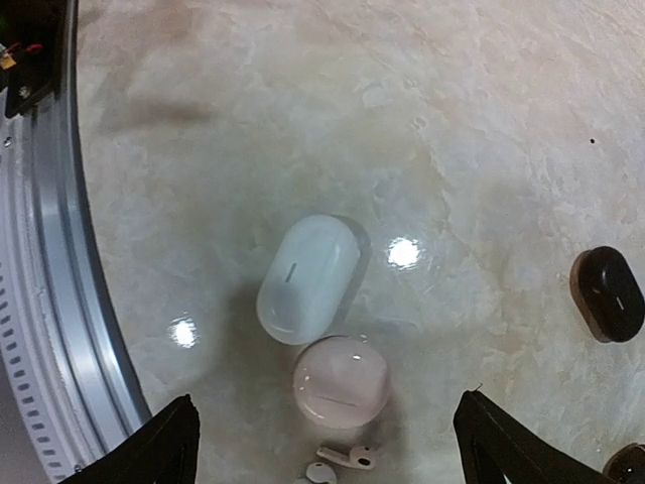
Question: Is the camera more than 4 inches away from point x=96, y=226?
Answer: Yes.

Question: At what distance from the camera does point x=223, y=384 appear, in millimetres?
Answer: 177 millimetres.

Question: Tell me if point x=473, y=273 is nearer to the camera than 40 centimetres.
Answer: Yes.

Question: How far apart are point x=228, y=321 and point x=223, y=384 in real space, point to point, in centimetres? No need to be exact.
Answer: 4 centimetres.

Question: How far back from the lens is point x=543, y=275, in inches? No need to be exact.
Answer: 7 inches.

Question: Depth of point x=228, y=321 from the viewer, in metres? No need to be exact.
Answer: 0.18 metres.

